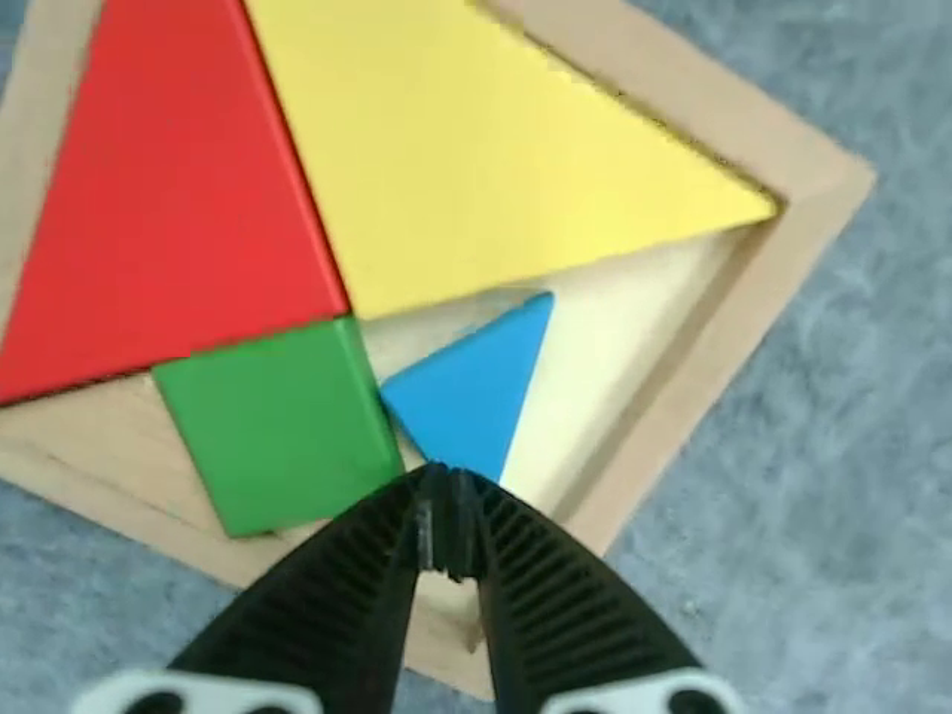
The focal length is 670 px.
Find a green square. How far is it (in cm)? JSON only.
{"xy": [275, 426], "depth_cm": 11.9}
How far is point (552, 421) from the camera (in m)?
0.126
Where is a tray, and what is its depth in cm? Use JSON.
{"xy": [744, 320], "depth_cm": 11.3}
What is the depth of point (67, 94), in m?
0.101
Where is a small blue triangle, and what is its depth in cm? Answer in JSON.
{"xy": [472, 390], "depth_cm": 11.8}
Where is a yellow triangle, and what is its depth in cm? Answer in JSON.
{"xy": [476, 136], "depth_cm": 10.2}
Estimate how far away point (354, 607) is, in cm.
8.9
